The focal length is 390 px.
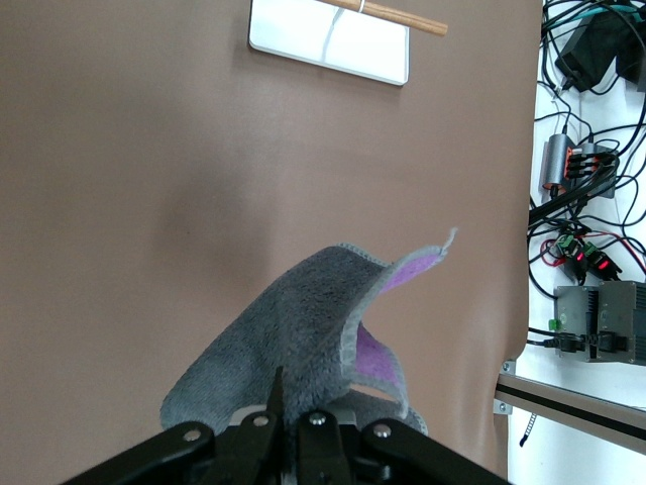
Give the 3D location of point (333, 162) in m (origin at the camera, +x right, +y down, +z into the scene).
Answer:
(0.011, -0.114, 0.547)

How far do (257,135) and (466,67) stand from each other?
0.378 meters

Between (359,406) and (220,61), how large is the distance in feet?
1.654

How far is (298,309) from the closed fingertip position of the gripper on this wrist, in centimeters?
3.4

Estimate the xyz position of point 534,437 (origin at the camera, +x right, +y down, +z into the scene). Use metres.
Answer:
(0.326, 0.301, 0.604)

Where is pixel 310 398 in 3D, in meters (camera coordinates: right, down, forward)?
(-0.005, 0.051, 0.128)

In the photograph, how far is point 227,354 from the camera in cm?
19.8

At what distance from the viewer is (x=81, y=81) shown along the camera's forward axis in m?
0.458

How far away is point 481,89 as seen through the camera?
646mm

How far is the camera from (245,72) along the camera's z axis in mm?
523

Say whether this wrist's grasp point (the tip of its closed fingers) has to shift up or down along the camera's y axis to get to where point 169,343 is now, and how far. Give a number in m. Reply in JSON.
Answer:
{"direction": "down", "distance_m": 0.056}

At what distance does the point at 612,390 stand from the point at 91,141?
2.857ft

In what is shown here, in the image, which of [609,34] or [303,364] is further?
[609,34]

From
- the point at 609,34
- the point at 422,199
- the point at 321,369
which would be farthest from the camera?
the point at 609,34

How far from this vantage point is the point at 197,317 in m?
0.467

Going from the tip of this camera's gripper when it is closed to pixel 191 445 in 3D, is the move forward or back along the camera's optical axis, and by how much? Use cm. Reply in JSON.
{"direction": "back", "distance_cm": 6.0}

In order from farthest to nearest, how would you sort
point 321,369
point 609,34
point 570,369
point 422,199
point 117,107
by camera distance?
point 609,34 > point 570,369 > point 422,199 > point 117,107 > point 321,369

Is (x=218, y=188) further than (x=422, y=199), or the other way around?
(x=422, y=199)

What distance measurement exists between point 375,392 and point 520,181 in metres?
0.547

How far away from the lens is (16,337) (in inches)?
16.05

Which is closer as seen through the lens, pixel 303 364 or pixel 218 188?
pixel 303 364

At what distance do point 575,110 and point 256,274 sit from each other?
2.183 feet

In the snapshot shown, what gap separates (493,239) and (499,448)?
0.313m

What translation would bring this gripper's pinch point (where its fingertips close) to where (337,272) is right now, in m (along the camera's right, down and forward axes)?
(0.017, -0.046, 0.030)

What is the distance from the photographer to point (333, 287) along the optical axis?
0.186 metres

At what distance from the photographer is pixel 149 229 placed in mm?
462

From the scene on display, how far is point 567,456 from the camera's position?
620mm
